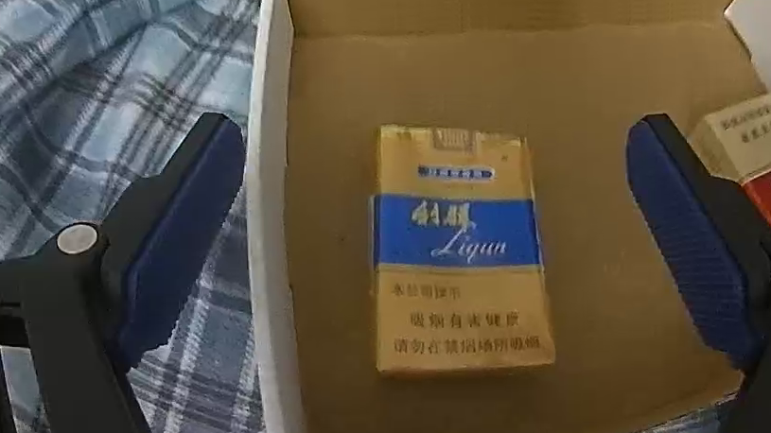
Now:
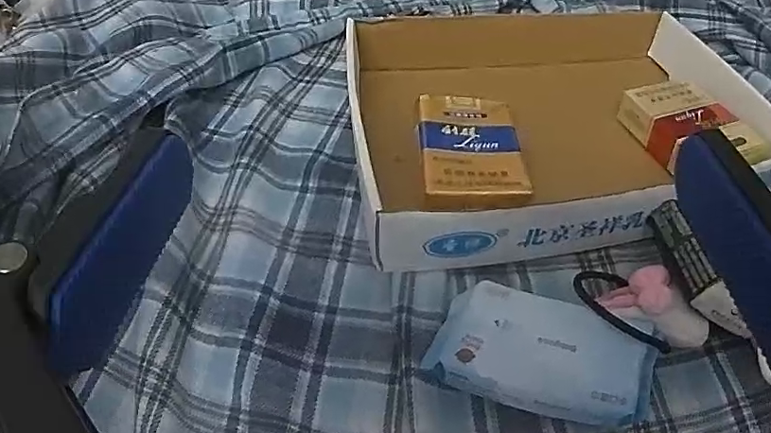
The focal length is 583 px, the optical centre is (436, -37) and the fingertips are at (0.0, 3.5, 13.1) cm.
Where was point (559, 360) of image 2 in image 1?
out of view
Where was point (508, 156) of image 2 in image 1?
[521, 275]
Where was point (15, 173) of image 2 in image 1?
out of view
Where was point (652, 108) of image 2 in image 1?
[743, 155]
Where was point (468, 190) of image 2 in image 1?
[450, 361]
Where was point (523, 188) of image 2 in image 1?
[542, 353]
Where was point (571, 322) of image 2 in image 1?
out of view
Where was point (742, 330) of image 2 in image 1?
out of view
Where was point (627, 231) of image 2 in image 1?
[693, 424]
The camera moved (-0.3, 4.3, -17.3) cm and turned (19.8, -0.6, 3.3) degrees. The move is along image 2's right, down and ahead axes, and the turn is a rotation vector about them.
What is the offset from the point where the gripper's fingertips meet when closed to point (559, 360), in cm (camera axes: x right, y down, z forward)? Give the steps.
In image 1: out of view, so can't triangulate
Estimated depth ≈ 17.1 cm
Right of the camera ≈ 4.4 cm
Down from the camera ≈ 14.3 cm
Offset = (right, down, depth) - fingertips = (4.4, 14.3, 17.1) - (0.0, 3.5, 13.1) = (4.4, 10.8, 4.0) cm
If I closed now, would that point be between the fingertips? no
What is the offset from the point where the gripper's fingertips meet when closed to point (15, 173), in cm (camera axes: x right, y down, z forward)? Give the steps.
In image 1: out of view, so can't triangulate
Estimated depth ≈ 22.3 cm
Right of the camera ≈ -21.3 cm
Down from the camera ≈ 10.6 cm
Offset = (right, down, depth) - fingertips = (-21.3, 10.6, 22.3) - (0.0, 3.5, 13.1) = (-21.3, 7.1, 9.2) cm
If I closed now, would that point be between the fingertips? no
